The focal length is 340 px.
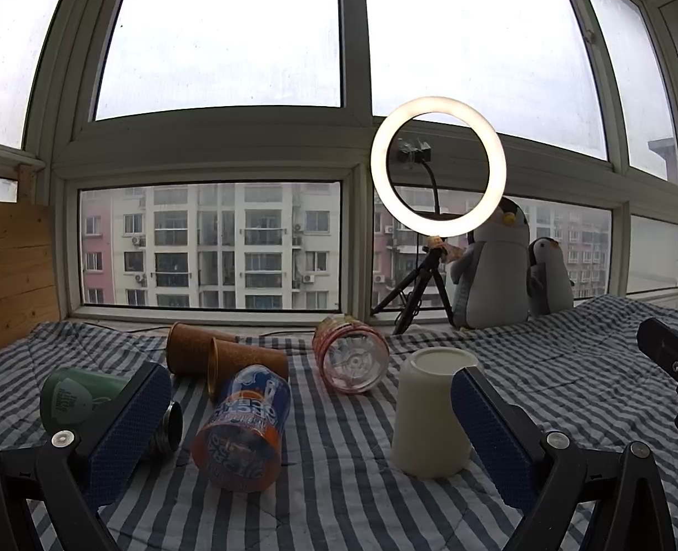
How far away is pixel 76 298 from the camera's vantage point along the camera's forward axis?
2.130 feet

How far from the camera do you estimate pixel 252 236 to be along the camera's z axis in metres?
0.731

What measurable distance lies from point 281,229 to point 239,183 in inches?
5.47

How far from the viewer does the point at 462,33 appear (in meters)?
0.719

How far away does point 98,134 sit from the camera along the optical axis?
57.5 centimetres

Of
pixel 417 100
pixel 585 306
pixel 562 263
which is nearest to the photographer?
pixel 417 100

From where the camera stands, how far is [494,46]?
0.738 meters

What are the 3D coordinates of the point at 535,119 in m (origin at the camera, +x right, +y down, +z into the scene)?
(0.572, -0.435, 0.785)

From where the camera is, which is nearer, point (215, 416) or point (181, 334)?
point (215, 416)

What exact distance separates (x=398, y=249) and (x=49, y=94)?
933 mm

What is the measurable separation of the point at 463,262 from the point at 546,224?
34.2 cm

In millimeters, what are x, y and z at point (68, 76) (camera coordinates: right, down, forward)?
(-650, -485, 525)

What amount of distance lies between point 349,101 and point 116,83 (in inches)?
21.88

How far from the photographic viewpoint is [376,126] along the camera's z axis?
27.18 inches

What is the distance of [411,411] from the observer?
250 mm

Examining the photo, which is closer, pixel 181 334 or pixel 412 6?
pixel 181 334

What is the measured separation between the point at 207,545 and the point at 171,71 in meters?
0.835

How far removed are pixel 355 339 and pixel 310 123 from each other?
1.518 feet

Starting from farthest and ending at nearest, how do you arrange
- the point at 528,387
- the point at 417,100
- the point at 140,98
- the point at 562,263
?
1. the point at 562,263
2. the point at 140,98
3. the point at 417,100
4. the point at 528,387

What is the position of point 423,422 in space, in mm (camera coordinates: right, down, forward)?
(67, 114, 243)

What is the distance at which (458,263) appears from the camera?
2.350ft

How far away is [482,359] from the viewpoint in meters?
0.494

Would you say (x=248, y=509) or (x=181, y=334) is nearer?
(x=248, y=509)
